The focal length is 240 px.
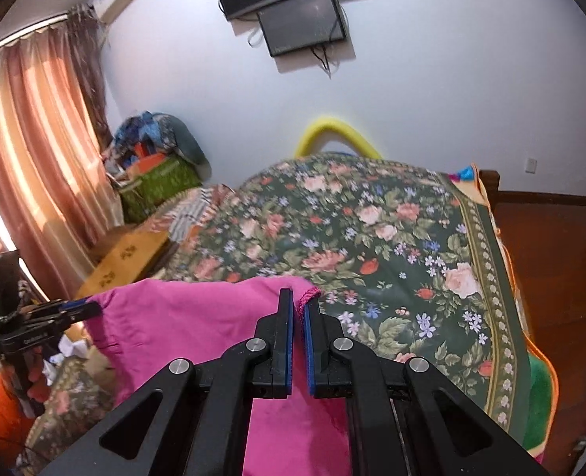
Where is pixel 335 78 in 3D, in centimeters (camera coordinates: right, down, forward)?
(21.6, -82.1, 104.2)

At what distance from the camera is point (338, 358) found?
7.4 cm

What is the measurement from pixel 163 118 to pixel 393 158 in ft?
4.764

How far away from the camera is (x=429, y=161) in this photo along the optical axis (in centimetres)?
117.1

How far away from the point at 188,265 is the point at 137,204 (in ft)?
4.088

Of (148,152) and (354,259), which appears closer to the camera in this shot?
(354,259)

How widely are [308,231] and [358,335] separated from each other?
0.807 ft

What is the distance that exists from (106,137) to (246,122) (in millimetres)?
1285

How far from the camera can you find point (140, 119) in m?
1.264

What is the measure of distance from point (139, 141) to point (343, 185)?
1488mm

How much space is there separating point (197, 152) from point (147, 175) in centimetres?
38.1

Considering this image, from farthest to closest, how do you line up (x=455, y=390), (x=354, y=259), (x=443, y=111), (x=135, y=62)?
(x=135, y=62) → (x=443, y=111) → (x=354, y=259) → (x=455, y=390)

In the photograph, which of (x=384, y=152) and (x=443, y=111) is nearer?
(x=443, y=111)

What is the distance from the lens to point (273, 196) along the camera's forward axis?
0.559 metres

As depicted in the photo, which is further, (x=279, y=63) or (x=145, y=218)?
(x=145, y=218)

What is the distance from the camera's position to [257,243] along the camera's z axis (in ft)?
1.657

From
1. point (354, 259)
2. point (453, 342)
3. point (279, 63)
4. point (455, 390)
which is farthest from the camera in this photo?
point (279, 63)

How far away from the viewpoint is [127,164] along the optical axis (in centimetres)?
139.6

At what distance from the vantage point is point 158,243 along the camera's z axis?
764 mm

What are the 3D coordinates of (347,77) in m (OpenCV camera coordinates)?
(0.276, -0.819, 1.021)

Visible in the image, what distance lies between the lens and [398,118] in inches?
42.53

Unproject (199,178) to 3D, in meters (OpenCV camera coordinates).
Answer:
(-0.723, -0.462, 1.738)

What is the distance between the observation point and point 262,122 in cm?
132.8
